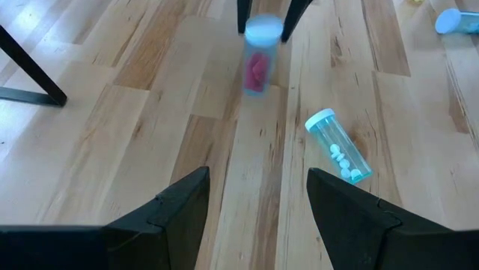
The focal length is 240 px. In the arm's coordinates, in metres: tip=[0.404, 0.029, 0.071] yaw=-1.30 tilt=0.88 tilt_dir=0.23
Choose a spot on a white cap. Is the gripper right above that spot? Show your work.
White cap: at (326, 112)
Going straight down, the gripper lands at: (250, 219)
Gap right in the image ≈ 0.062 m
Gap up in the image ≈ 0.078 m
Image right, in the arm's axes = (cos(yaw), sin(yaw)) = (cos(-1.30), sin(-1.30)) = (0.267, -0.964)
Image up, in the arm's axes = (-sin(yaw), cos(yaw)) = (0.964, 0.267)
Move = gap right × image right + gap up × image up = 0.062 × (0.267, -0.964) + 0.078 × (0.964, 0.267) = (0.092, -0.039) m
New position = tip + move = (0.404, 0.029) + (0.092, -0.039) = (0.496, -0.010) m
Distance to move = √(0.092² + (-0.039)²) = 0.100 m
Lined up (within 0.02 m)? 0.100 ≥ 0.02, so no
